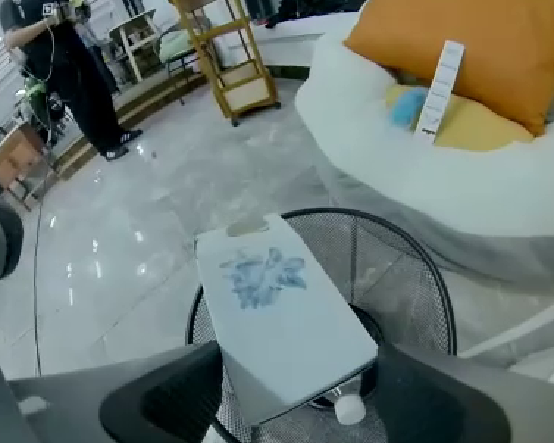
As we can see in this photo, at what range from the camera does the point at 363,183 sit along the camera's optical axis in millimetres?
397

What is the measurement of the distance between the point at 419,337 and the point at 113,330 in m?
0.753

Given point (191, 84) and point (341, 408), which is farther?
point (191, 84)

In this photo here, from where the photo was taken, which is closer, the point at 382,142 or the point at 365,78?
the point at 382,142

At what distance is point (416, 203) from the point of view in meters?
0.336

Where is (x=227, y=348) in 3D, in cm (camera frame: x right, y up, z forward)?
(-2.2, -5.4, 8.6)

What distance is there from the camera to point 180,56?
1553mm

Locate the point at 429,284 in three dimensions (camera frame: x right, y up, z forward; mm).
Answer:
(129, -53, 157)

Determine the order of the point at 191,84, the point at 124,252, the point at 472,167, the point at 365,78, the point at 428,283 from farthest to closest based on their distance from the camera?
the point at 191,84 → the point at 124,252 → the point at 365,78 → the point at 472,167 → the point at 428,283

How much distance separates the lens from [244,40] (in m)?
1.495

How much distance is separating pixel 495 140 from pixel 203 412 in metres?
0.545

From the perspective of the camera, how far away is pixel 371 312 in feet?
1.234

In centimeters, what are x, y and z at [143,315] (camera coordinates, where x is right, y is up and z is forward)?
(-36.1, -24.3, 52.0)

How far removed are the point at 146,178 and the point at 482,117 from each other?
126.9 cm

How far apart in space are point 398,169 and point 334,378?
0.390 metres

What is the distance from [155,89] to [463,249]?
9.023ft

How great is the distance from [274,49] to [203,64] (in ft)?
2.212

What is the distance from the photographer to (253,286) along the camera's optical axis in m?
0.105

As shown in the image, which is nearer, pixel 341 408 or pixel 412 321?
pixel 341 408

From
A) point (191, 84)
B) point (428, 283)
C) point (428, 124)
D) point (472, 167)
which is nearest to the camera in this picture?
point (428, 283)

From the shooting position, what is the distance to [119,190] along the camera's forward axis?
105.7cm

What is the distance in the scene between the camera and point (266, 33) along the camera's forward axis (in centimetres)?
126.5

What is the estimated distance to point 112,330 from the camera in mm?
518
